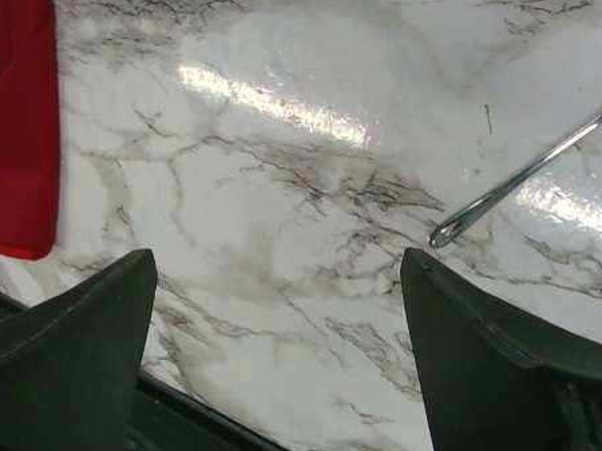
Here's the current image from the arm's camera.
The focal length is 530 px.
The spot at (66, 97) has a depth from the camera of 32 cm.
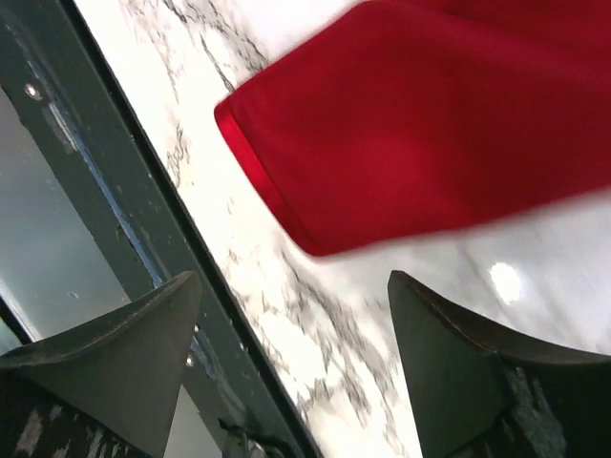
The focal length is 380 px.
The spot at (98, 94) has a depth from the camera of 23 cm.
